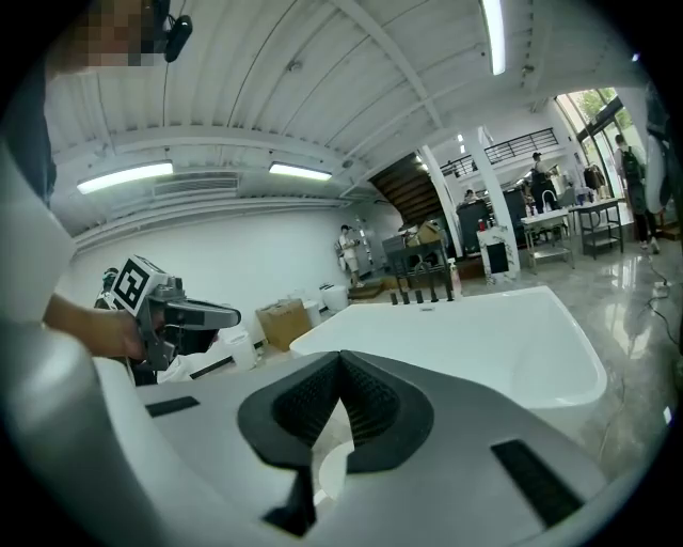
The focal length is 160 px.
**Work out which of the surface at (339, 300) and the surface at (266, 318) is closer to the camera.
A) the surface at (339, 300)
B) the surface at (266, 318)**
B)

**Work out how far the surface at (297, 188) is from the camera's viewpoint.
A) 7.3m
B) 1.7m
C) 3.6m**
C)

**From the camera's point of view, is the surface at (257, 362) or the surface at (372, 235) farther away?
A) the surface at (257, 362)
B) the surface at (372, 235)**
B)

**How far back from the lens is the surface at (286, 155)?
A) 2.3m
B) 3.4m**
A)

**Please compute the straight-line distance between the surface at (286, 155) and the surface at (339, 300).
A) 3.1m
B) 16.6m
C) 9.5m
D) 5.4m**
A)

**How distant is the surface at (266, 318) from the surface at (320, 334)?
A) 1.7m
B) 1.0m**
A)

